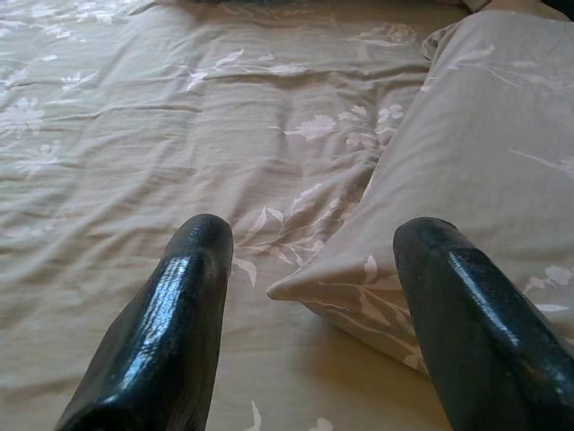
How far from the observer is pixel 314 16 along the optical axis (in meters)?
0.77

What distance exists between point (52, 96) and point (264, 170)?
1.203 feet

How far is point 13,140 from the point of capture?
48.8cm

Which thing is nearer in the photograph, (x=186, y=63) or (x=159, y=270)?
(x=159, y=270)

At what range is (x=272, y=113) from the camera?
22.18 inches

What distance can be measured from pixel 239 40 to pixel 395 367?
2.066ft

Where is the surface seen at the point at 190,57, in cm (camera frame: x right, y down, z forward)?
(-18.2, -27.8, 64.4)

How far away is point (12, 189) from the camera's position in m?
0.43

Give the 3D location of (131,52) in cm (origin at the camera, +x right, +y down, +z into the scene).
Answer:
(-29.0, -28.9, 64.6)

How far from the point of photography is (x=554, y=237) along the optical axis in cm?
29.0

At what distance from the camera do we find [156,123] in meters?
0.53

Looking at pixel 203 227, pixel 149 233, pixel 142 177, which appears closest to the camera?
pixel 203 227

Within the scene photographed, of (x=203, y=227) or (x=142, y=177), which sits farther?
(x=142, y=177)

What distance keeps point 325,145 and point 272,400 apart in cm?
34.3

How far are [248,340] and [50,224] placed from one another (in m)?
0.27

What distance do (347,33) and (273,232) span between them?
515mm

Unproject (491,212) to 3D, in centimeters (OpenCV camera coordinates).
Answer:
(17.4, 0.0, 31.0)

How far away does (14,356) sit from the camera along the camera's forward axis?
0.32 metres

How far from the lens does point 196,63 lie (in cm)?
63.6

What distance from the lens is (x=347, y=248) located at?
0.31 m

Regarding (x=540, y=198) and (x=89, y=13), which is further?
(x=89, y=13)

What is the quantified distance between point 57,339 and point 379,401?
0.30 meters

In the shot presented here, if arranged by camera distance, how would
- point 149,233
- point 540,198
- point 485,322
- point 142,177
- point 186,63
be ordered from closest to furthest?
1. point 485,322
2. point 540,198
3. point 149,233
4. point 142,177
5. point 186,63
